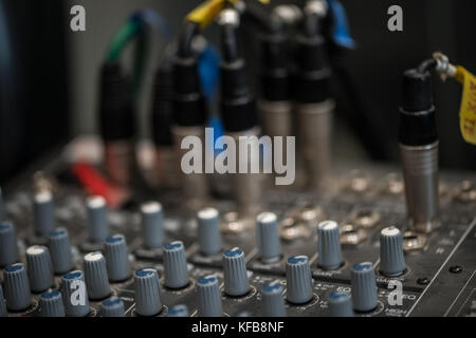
To grasp the gray rotary knob at (268, 238), the gripper must open about 0.010 m.
The ribbed knob cap at (235, 273) is approximately 0.009 m in width.
In the real world, the longest dimension of the ribbed knob cap at (235, 273) is about 0.019 m.
The camera is separated from the gray rotary knob at (268, 238) by 0.578 m.
From the viewpoint of this photo, the silver connector body at (421, 185) is 0.583 m away.
